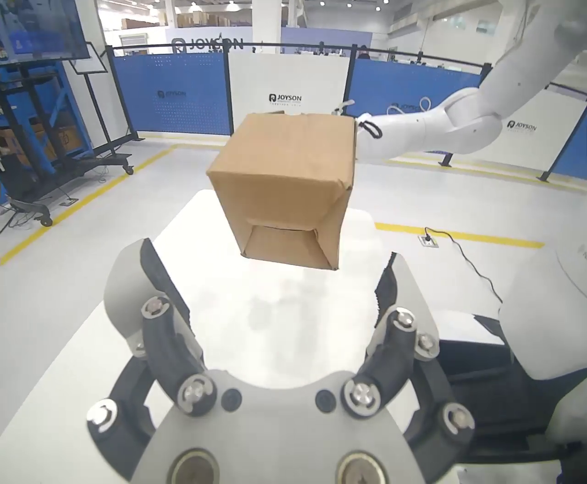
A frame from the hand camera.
* **pixel 389,37 distance from lens:** 11 feet
* **pixel 352,83 distance from lens:** 8 feet
* **pixel 434,302 distance from lens:** 4 feet
* **pixel 57,113 distance from lens:** 6 feet
* **pixel 372,60 distance from lens:** 8 feet
